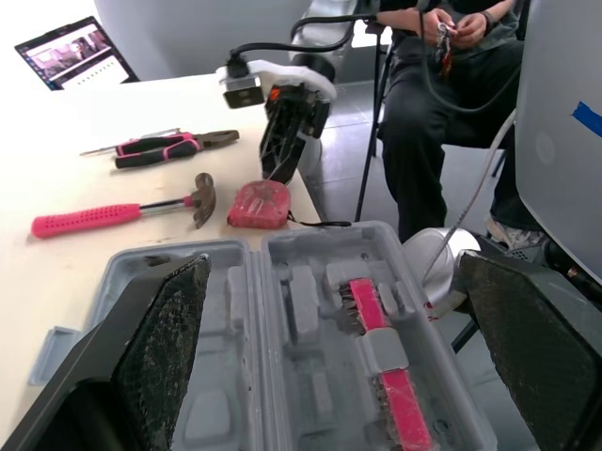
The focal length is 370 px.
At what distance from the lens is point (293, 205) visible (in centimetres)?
37.2

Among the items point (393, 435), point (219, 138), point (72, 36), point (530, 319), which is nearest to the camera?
point (530, 319)

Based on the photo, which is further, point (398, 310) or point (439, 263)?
point (439, 263)

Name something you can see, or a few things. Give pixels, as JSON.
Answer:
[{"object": "seated person", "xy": [442, 85]}]

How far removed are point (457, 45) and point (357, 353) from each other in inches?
38.77

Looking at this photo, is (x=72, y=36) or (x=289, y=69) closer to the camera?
(x=289, y=69)

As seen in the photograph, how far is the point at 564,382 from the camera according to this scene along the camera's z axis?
6.4cm

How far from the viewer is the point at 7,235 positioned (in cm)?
34.9

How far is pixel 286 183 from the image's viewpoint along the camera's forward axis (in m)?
0.390

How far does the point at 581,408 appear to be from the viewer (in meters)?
0.061

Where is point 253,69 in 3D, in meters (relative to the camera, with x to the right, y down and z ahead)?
(-0.046, -0.143, 0.334)

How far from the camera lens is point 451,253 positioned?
0.376m

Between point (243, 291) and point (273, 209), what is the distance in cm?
10.5

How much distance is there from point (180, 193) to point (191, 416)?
0.244 metres

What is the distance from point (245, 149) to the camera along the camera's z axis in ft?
1.490

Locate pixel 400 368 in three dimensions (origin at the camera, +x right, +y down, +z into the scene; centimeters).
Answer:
(5.9, 8.8, 22.8)

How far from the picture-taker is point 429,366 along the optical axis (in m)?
0.236

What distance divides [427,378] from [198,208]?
25.3cm
